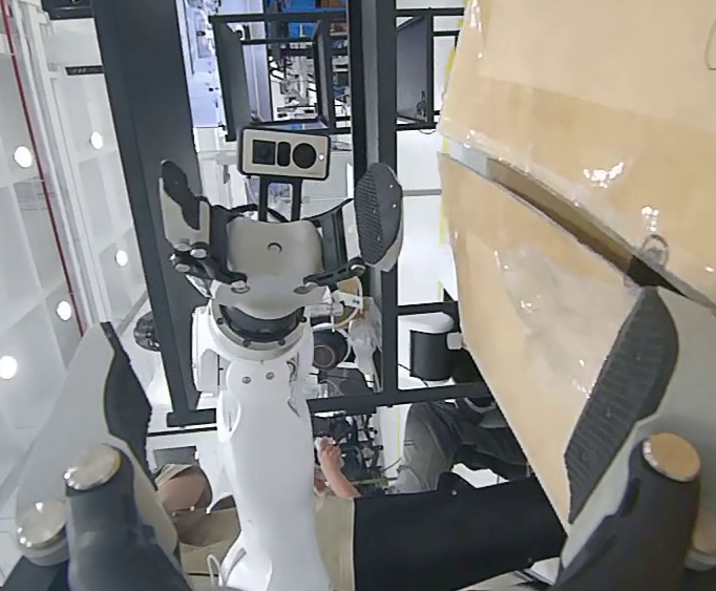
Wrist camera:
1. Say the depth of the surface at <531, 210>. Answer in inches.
about 6.2 in
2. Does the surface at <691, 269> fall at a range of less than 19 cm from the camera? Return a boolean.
true
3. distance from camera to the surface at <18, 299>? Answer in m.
about 4.626 m
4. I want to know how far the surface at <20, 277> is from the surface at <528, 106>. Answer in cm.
about 544.4 cm
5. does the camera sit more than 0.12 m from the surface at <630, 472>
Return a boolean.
false
